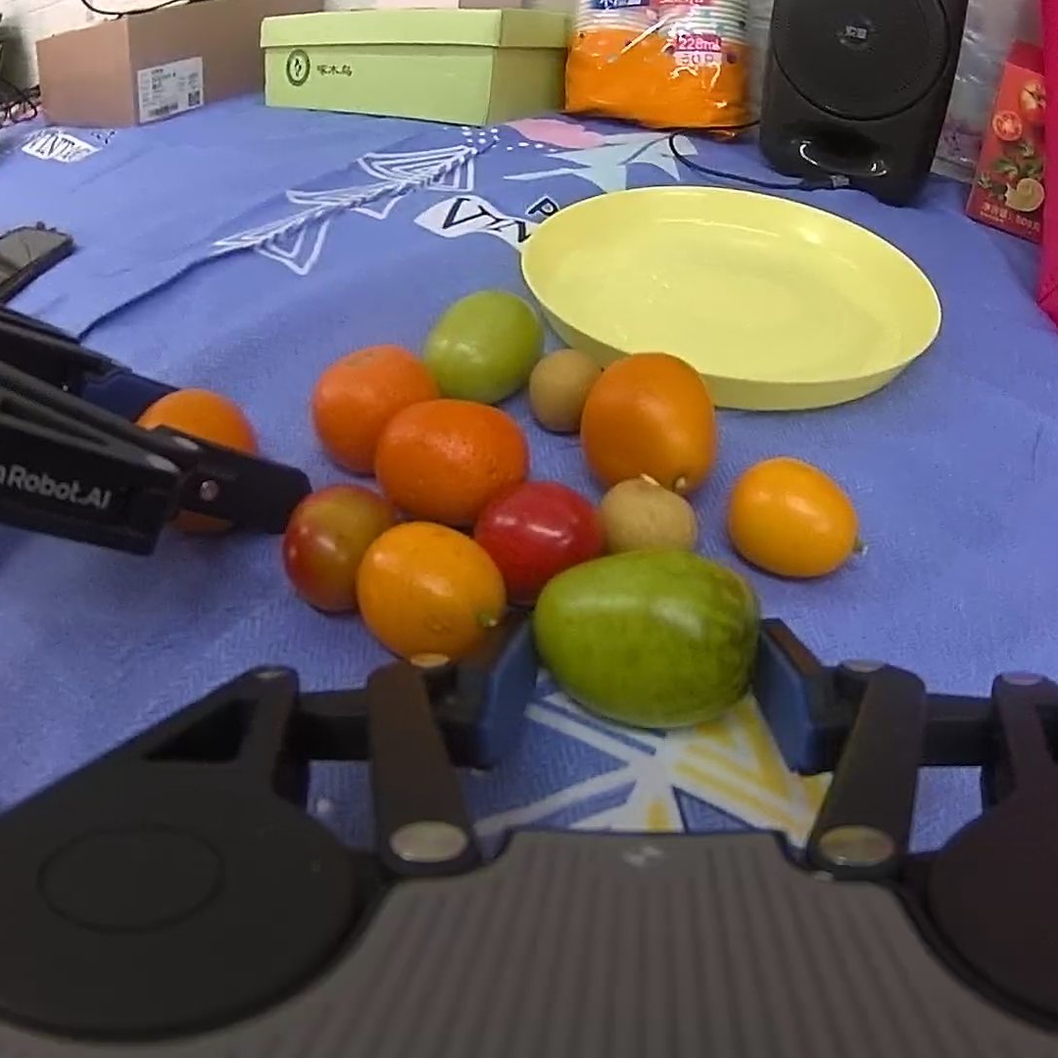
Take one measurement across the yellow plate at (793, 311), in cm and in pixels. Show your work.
Physical size ≈ 17.5 cm
Edges: (522, 262), (936, 334)
Apparent size = sqrt((936 - 522)^2 + (334 - 262)^2) = 420 px
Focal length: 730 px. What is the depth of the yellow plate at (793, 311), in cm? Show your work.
Distance = focal length * physical size / apparent size = 730 * 17.5 / 420 = 30.4 cm
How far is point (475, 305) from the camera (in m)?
0.244
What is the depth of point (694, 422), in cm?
19.9
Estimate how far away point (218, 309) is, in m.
0.276
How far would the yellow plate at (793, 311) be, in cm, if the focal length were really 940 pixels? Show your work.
Distance = focal length * physical size / apparent size = 940 * 17.5 / 420 = 39.2 cm
